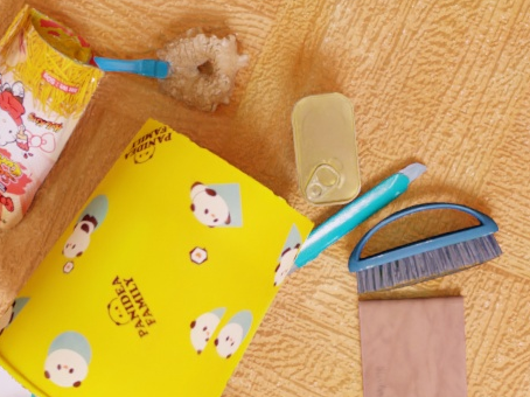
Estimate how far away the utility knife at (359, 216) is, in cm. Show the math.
Edge pixels: (293, 261), (423, 164)
Physical size across the view ~ 15.8 cm
Size in the image = sqrt((423 - 293)**2 + (261 - 164)**2) = 162 px
Focal length ~ 1070 px
Depth = focal length * physical size / size in the image = 1070 * 15.8 / 162 = 104.4 cm
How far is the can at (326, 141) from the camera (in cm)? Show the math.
Edge pixels: (320, 94), (331, 205)
Physical size across the view ~ 10.6 cm
Size in the image = sqrt((331 - 320)**2 + (205 - 94)**2) = 112 px
Depth = focal length * physical size / size in the image = 1070 * 10.6 / 112 = 101.3 cm
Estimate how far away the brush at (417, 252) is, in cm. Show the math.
Edge pixels: (348, 266), (495, 222)
Physical size across the view ~ 14.6 cm
Size in the image = sqrt((495 - 348)**2 + (266 - 222)**2) = 153 px
Depth = focal length * physical size / size in the image = 1070 * 14.6 / 153 = 102.1 cm
